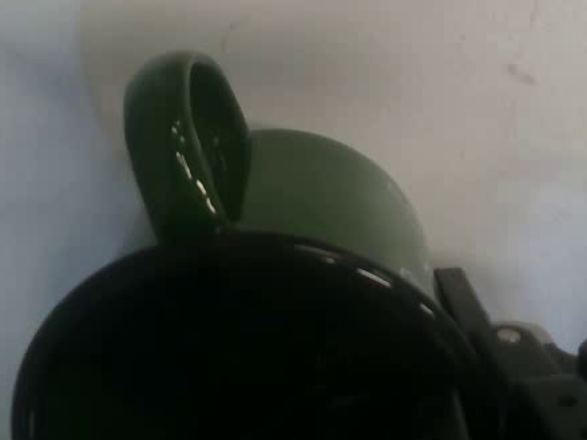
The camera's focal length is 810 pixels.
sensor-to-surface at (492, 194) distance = 22.5cm
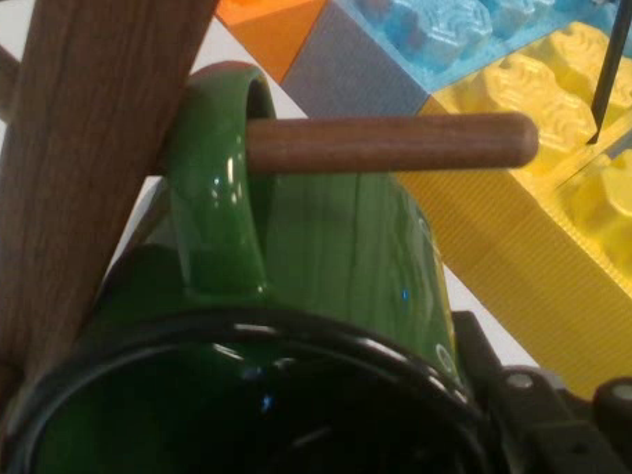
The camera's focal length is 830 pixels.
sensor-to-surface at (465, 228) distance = 93.5cm
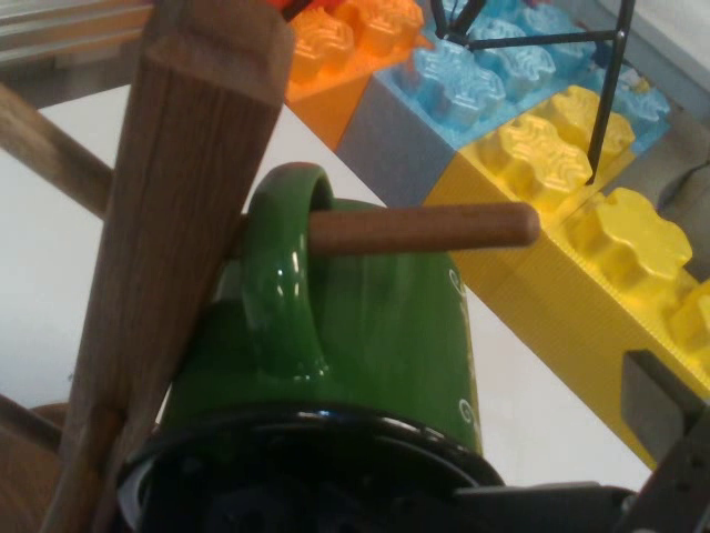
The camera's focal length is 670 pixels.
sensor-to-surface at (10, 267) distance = 40.5cm
